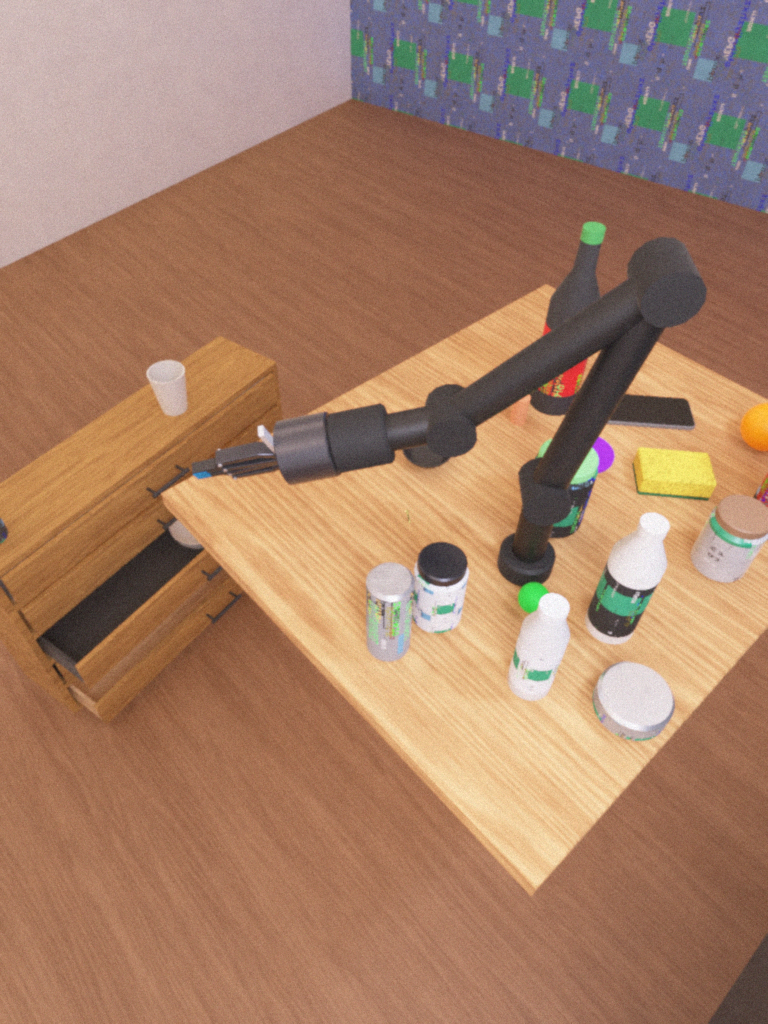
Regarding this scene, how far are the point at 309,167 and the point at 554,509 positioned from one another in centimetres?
367.7

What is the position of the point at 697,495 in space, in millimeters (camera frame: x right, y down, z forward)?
(455, -24, 1043)

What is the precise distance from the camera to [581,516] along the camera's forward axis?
3.201 ft

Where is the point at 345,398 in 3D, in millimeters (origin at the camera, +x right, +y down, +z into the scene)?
(-64, -188, 1192)

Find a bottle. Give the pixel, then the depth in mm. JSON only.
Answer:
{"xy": [539, 648], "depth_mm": 753}

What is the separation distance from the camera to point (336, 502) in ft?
3.398

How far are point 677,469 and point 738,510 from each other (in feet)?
0.513

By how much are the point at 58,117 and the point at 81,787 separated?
2.835 meters

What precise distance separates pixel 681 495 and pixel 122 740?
140.4 cm

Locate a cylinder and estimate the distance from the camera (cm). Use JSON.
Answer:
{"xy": [520, 411], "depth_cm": 113.1}

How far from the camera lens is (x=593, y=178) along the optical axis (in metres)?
3.902

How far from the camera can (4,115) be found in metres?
2.917

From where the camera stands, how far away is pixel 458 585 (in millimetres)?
825

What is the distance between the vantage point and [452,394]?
2.575 ft

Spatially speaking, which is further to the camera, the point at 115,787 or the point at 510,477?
the point at 115,787

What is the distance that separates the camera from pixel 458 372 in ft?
4.080

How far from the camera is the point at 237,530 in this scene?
997 millimetres

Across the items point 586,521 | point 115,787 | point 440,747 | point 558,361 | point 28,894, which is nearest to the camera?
point 558,361

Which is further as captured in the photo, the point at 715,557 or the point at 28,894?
the point at 28,894
